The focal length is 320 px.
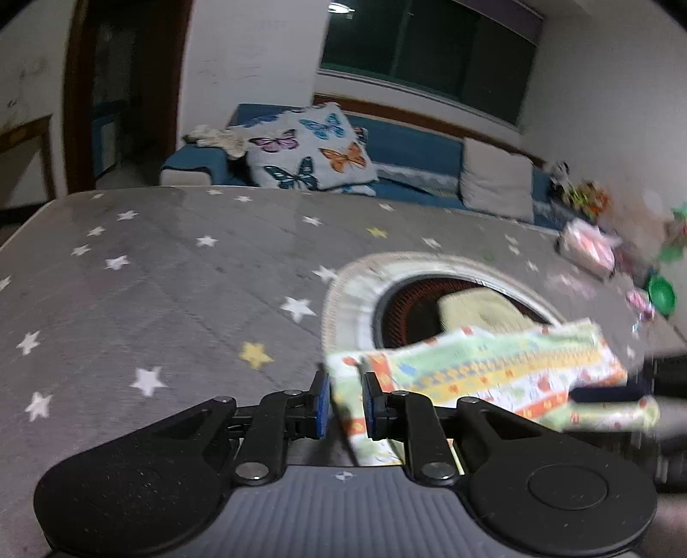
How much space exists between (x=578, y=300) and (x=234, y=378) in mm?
459

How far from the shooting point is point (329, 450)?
16.2 cm

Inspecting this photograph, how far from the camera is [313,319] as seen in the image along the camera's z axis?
0.245 m

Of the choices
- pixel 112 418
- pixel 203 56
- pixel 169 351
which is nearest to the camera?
pixel 112 418

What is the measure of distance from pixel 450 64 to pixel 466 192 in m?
1.368

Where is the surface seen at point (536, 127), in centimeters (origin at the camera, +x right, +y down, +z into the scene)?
(173.5, -158.8, 220.3)

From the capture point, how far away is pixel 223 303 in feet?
0.778

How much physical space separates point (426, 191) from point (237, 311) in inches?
69.84

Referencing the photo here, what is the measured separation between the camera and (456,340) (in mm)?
226

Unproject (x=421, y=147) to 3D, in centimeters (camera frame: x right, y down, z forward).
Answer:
(44.5, -91.5, 169.9)

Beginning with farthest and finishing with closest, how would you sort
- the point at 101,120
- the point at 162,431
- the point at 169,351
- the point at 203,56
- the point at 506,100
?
the point at 506,100, the point at 101,120, the point at 203,56, the point at 169,351, the point at 162,431

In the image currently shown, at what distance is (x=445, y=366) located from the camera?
0.211 metres

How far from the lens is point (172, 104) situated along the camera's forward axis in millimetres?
1338

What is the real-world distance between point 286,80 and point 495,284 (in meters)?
1.709

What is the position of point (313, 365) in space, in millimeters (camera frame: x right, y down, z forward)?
(-22, 42, 210)

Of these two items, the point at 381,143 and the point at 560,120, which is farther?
the point at 560,120

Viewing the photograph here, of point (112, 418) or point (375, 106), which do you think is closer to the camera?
point (112, 418)

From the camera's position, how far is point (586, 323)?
1.014ft

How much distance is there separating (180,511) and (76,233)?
39.4cm

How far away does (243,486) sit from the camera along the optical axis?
0.052m

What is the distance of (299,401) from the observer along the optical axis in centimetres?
11.3

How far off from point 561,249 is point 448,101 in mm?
2266

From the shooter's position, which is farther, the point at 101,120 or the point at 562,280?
the point at 101,120
